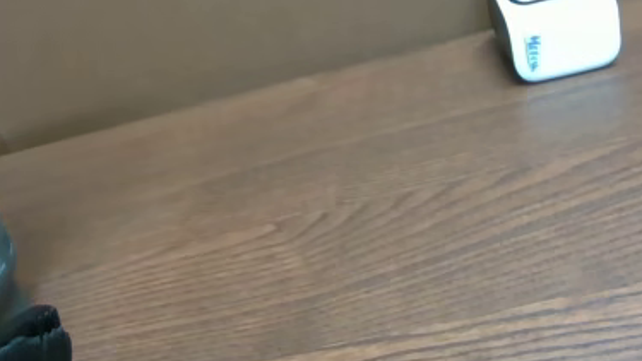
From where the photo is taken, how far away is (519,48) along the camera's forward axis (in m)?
0.456

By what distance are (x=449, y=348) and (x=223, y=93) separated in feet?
1.546

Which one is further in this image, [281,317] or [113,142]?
[113,142]

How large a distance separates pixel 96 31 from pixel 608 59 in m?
0.544

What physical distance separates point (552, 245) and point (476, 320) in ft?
0.225

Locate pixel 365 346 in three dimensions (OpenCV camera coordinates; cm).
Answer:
(2.4, 8.8, 30.4)

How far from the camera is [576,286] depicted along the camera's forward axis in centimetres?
29.4

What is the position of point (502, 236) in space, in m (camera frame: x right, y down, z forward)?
(0.111, 0.034, 0.339)

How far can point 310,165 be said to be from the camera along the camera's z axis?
46.9 cm

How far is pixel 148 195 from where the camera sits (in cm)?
50.4

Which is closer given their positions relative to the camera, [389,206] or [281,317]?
[281,317]

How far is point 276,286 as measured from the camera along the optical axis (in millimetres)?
362

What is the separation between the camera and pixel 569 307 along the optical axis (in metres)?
0.286

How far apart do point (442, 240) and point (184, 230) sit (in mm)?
205

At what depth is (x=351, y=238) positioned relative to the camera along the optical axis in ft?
1.241

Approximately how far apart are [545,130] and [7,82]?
25.04 inches

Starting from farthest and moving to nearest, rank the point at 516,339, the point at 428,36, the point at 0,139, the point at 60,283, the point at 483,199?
the point at 0,139 > the point at 428,36 > the point at 60,283 > the point at 483,199 > the point at 516,339

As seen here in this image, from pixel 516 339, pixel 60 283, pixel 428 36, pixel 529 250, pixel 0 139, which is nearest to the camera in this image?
pixel 516 339

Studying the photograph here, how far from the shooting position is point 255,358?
0.319m

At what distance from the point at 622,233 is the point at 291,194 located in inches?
9.20

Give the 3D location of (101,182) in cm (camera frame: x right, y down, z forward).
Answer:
(-21.4, 0.1, 55.2)

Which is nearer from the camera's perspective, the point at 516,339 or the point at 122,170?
the point at 516,339

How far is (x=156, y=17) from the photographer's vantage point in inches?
24.68
